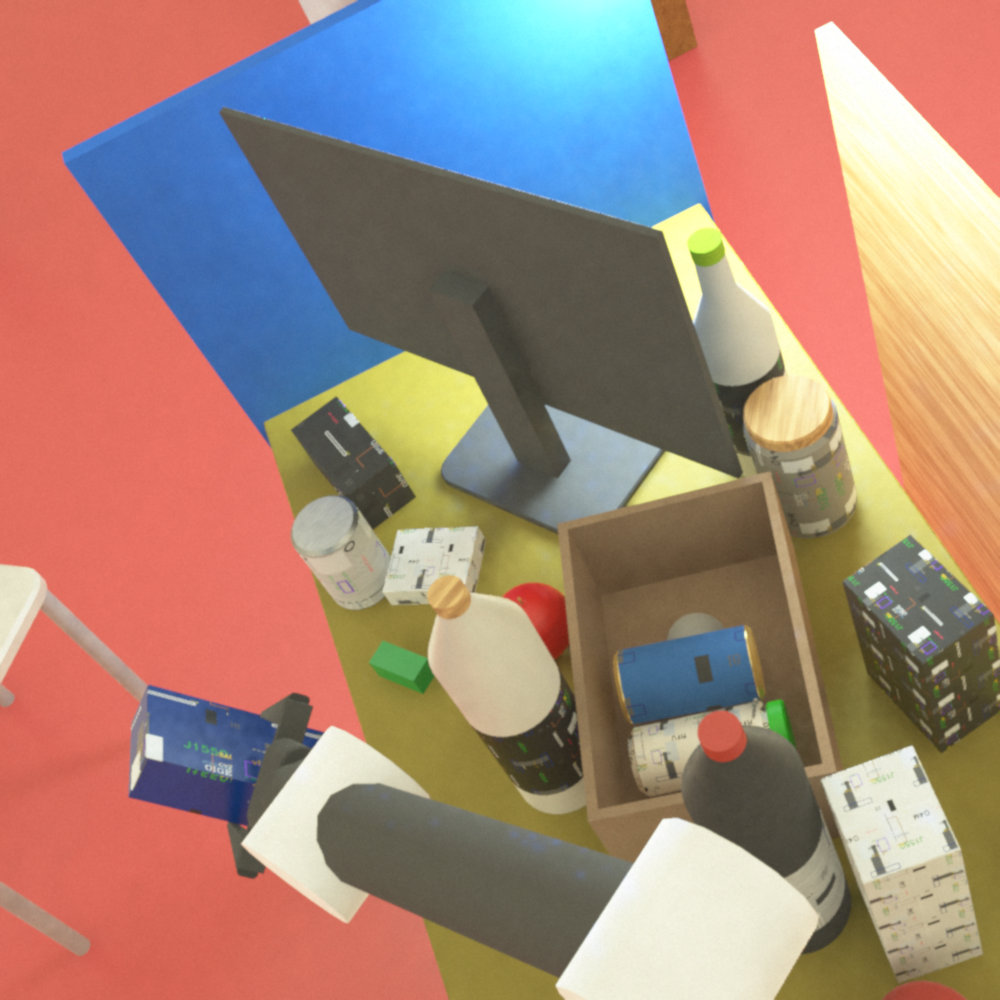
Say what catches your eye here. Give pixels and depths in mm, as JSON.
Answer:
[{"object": "can", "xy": [342, 551], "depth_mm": 1478}, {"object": "box", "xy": [432, 561], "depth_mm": 1529}]

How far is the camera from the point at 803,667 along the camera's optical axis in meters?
1.219

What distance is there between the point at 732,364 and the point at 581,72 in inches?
16.11

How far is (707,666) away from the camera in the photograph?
1277 millimetres

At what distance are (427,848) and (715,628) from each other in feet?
1.940

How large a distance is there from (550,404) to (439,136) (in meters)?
0.315

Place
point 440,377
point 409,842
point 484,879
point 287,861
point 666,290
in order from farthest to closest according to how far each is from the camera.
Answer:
point 440,377 > point 666,290 > point 287,861 > point 409,842 > point 484,879

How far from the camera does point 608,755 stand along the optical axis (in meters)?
1.303

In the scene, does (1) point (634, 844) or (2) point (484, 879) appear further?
(1) point (634, 844)

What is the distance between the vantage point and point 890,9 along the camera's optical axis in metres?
2.988

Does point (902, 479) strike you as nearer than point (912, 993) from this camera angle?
No

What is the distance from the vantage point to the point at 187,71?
12.116 feet

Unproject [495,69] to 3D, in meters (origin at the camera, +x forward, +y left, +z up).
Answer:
(1.530, 0.005, 0.440)

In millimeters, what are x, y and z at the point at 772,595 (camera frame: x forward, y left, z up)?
(1405, -255, -90)

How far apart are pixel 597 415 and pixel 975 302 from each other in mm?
439

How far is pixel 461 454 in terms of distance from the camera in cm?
162.4

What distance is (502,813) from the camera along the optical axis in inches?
53.83

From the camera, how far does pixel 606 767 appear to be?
1.282m
